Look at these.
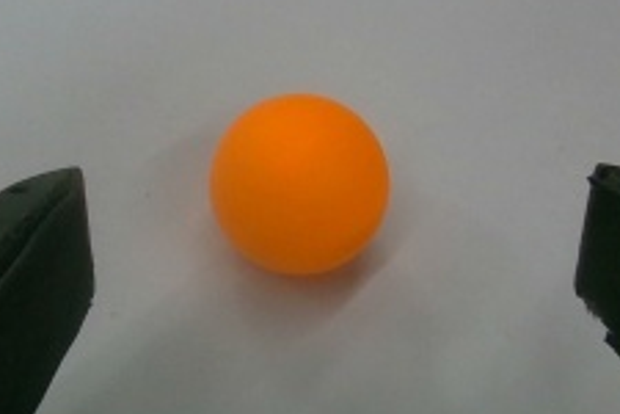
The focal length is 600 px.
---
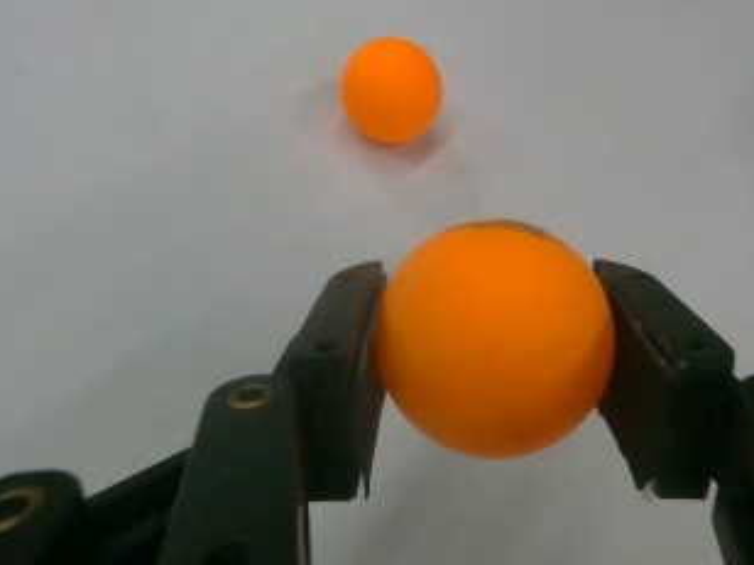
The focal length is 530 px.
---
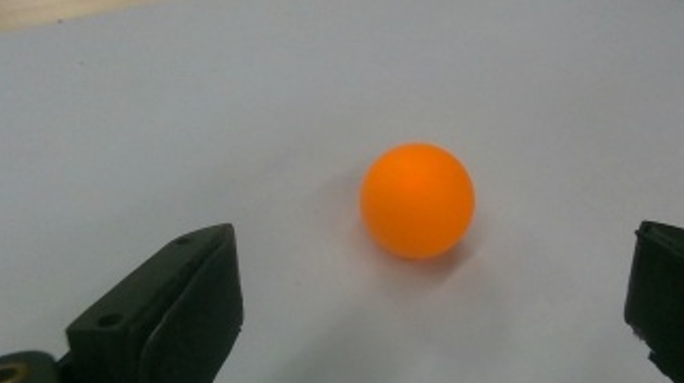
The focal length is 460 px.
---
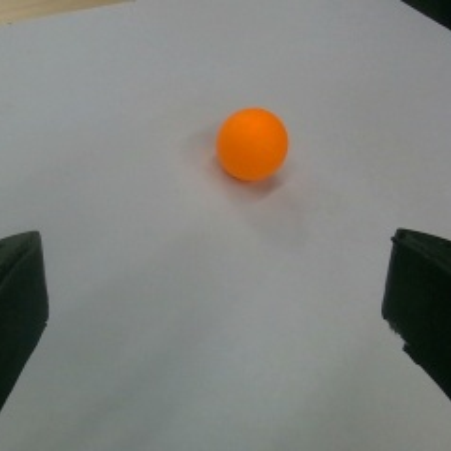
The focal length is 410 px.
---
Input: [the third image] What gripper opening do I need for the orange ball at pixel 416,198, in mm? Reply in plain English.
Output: I'd estimate 38 millimeters.
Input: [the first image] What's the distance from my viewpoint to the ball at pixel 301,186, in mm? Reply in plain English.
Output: 119 millimeters or so.
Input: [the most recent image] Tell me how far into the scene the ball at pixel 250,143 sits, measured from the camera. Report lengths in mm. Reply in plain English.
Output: Close to 215 millimeters.
